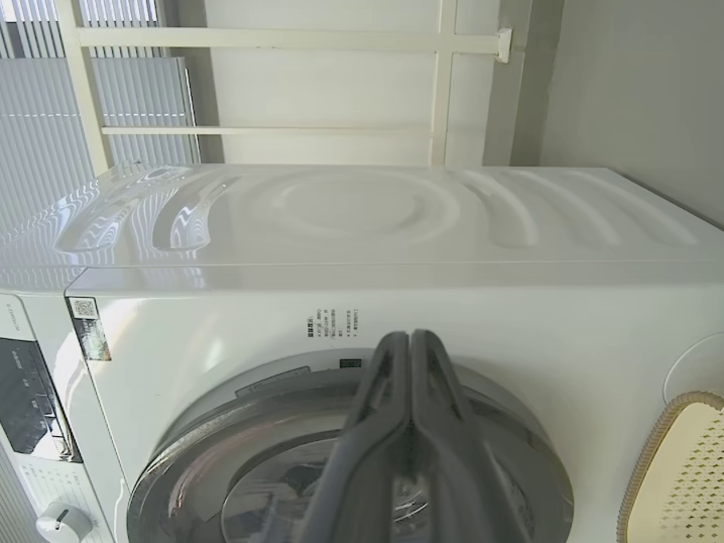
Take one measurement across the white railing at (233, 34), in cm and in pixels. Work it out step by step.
Real span: about 74.9 cm
Edges: (62, 39), (455, 28)
Apparent span = sqrt((455 - 62)^2 + (39 - 28)^2) = 393 px
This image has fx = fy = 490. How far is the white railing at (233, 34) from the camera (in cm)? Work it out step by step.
Depth = focal length * real span / apparent span = 490 * 74.9 / 393 = 93.4 cm
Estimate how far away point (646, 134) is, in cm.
69.6
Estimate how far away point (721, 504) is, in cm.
52.4
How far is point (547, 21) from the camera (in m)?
0.923
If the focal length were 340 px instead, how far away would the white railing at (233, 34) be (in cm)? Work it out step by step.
Depth = focal length * real span / apparent span = 340 * 74.9 / 393 = 64.8 cm
